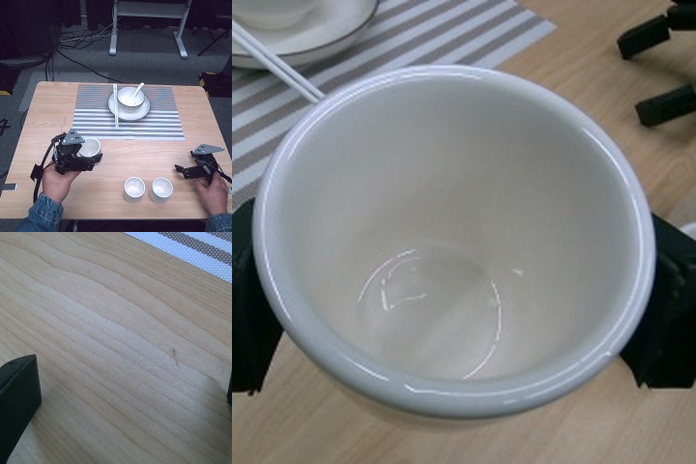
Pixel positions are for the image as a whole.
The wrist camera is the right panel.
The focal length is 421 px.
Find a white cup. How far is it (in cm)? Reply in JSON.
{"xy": [451, 232], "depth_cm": 12.9}
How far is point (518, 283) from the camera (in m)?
0.116
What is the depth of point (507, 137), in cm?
10.1
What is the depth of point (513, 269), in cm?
11.8
